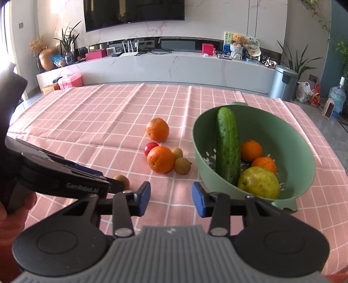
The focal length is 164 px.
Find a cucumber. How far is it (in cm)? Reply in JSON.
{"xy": [227, 148], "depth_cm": 22.7}
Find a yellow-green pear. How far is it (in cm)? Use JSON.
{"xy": [259, 183], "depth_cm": 17.5}
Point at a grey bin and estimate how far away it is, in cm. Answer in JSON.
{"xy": [283, 82], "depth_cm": 113.0}
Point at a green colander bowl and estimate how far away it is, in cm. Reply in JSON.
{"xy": [304, 152], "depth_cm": 19.7}
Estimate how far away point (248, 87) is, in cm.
155.3
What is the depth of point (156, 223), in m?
0.204
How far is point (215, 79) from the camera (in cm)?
157.9
